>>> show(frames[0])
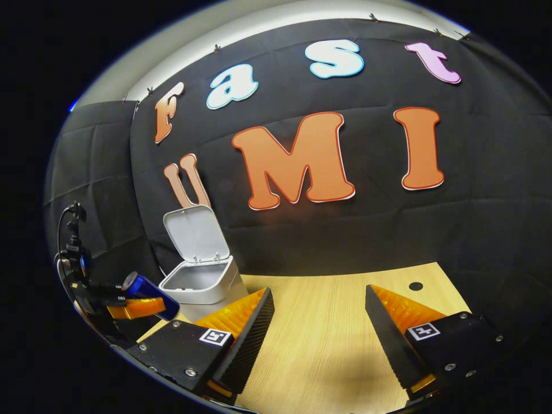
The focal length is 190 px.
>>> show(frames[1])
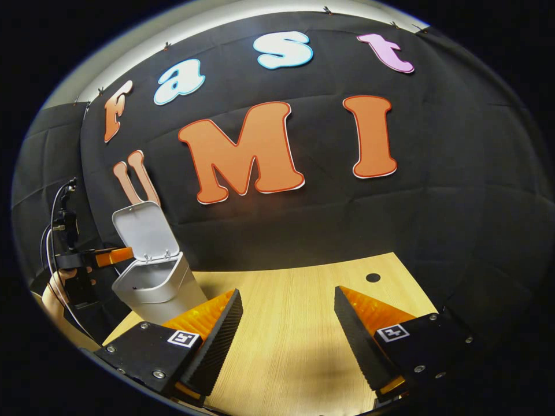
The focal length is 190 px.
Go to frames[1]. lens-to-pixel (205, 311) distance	3.9 inches
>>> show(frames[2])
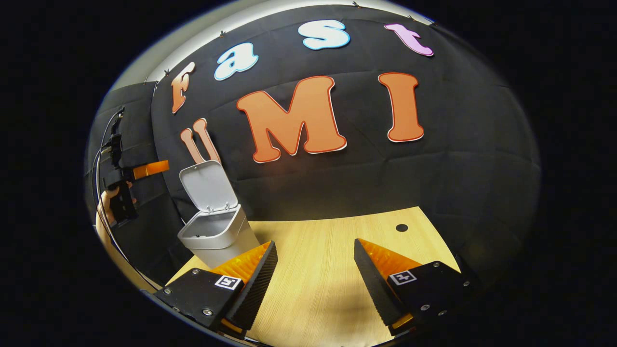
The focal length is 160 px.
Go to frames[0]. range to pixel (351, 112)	16.9 inches
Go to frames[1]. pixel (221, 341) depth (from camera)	3.1 inches
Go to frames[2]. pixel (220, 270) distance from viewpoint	3.2 inches
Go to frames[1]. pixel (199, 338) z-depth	2.5 inches
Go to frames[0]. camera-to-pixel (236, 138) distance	22.5 inches
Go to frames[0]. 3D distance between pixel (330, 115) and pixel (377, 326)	21.3 inches
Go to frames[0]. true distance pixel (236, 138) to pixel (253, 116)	3.9 inches
